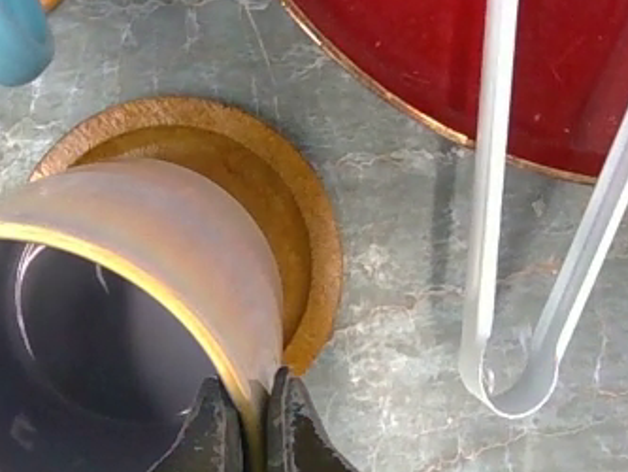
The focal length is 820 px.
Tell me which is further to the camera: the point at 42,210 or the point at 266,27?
the point at 266,27

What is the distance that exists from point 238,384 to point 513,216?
0.575 ft

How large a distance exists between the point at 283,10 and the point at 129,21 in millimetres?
50

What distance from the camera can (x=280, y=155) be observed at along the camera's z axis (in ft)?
0.858

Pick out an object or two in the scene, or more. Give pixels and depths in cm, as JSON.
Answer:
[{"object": "tall pink mug", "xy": [19, 374], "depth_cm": 21.4}]

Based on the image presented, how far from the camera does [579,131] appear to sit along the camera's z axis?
271 mm

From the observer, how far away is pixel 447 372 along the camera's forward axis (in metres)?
0.281

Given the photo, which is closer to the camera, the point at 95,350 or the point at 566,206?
the point at 95,350

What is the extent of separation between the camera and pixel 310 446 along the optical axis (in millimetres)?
106

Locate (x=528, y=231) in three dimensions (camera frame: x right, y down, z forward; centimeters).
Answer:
(7.1, -0.1, 27.7)

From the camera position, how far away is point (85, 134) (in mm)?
259

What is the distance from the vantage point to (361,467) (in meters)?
0.283

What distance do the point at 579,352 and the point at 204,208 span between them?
0.158 metres

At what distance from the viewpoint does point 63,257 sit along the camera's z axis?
0.718 ft

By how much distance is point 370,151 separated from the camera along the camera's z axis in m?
0.273

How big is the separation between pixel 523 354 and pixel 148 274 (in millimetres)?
189

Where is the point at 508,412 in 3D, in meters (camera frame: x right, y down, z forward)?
(0.054, 0.049, 0.227)

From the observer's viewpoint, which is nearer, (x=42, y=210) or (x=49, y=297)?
(x=42, y=210)
